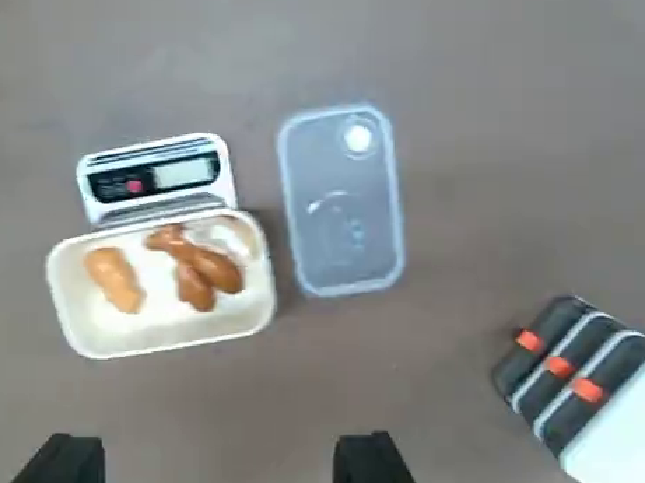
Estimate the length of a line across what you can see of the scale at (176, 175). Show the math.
True span ≈ 15.3 cm
Edges: (80, 191), (229, 168)
Span in the image = √((229 − 80)² + (191 − 168)²) = 151 px
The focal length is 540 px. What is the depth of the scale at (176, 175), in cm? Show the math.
Depth = focal length × true span / span in the image = 540 × 15.3 / 151 = 54.7 cm
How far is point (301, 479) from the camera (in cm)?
64.9
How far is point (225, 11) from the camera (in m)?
0.512
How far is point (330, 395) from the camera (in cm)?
61.8
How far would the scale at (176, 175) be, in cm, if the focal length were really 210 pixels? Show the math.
Depth = focal length × true span / span in the image = 210 × 15.3 / 151 = 21.3 cm
